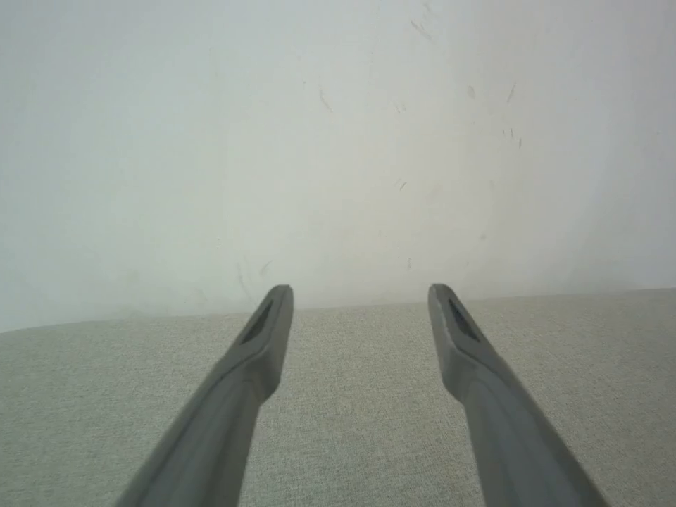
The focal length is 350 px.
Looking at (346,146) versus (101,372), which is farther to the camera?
(346,146)

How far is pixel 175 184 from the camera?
47.0 centimetres

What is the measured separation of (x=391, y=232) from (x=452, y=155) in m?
0.14

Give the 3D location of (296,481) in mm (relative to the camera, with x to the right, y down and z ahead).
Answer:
(-25, 137, 213)

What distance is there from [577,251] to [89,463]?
0.72 meters

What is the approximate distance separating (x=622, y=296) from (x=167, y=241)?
2.114ft

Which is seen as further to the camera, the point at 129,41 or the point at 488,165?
the point at 488,165

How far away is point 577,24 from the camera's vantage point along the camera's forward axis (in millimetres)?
443

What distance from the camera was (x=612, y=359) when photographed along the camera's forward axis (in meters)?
0.32

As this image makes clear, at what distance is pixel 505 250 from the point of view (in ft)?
1.90

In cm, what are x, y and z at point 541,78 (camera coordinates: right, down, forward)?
(29.5, -25.5, 46.8)

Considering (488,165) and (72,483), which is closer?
(72,483)

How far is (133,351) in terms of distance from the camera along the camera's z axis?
1.132 feet

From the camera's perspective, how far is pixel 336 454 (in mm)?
228

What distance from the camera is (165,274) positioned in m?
0.52

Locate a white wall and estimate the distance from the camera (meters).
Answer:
(346, 140), 0.471 meters

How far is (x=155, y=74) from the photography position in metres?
0.41

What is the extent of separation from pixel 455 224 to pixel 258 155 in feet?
1.03
